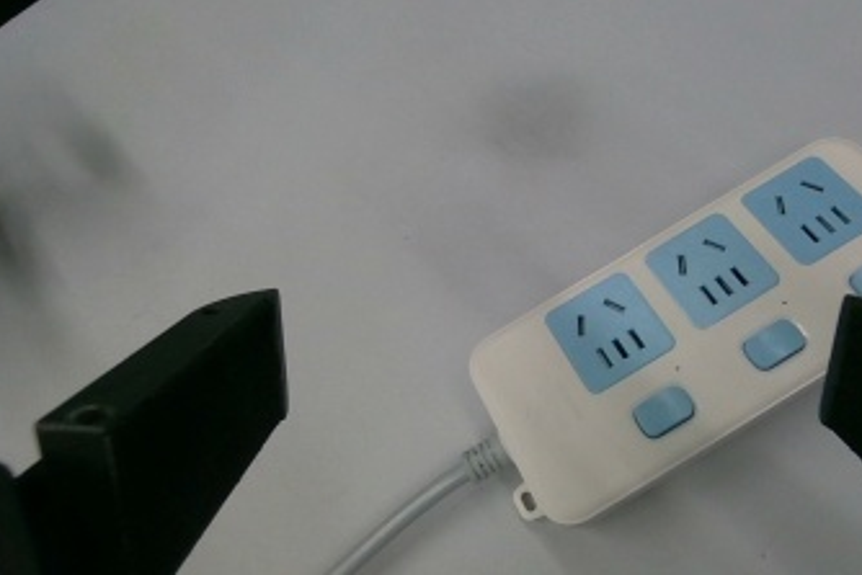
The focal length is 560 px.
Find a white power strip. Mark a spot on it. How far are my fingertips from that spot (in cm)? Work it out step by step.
Where the fingertips would meet: at (539, 298), depth: about 11.2 cm
White power strip: at (682, 339), depth: about 18.8 cm
Ahead = object depth - fingertip depth = 18.8 - 11.2 = 7.6 cm
Right of the fingertips: about 5.4 cm
Down from the fingertips: about 1.8 cm
Distance = sqrt(ahead^2 + right^2 + down^2) = sqrt(7.6^2 + 5.4^2 + 1.8^2) = 9.5 cm
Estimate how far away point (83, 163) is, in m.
0.35
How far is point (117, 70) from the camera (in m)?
0.38
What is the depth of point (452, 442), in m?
0.22
